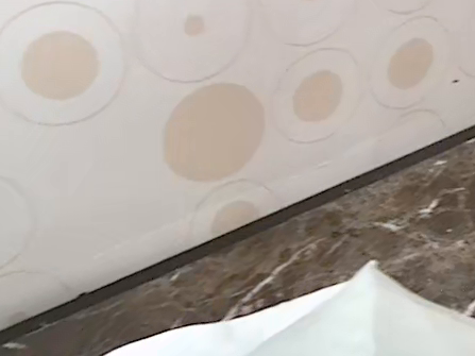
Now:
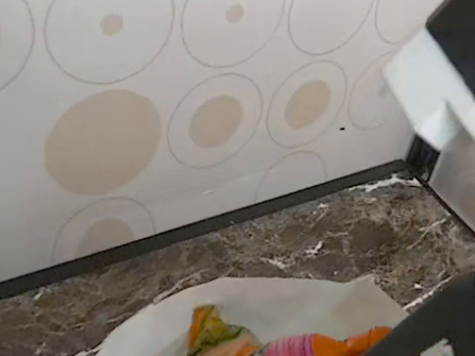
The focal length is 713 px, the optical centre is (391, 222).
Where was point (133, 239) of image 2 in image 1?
[260, 216]
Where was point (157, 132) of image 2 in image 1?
[262, 115]
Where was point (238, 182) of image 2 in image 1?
[354, 150]
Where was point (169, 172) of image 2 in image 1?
[282, 151]
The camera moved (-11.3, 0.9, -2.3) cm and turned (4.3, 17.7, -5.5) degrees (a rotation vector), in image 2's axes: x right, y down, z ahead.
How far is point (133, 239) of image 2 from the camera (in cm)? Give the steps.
In image 1: (260, 216)
Lens distortion: small
Corrected for the turn = (260, 216) rotated by (-4.3, -17.7, 5.5) degrees = (9, 247)
Parallax in x = 9 - 133 = -124 px
Pixels from centre = 9 - 391 = -382 px
Depth = (focal length · move right - pixels from centre · move ahead) / parallax = (713 · (-11.3) - (-382) · (-2.3)) / (-124) = (-8056.9 - 878.6) / (-124) = -8935.5 / (-124) = 72.1 cm
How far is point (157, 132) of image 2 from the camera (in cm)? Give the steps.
In image 1: (262, 115)
Lens distortion: small, but non-square pixels can throw off triangulation
Depth by eye ≈ 66.7 cm
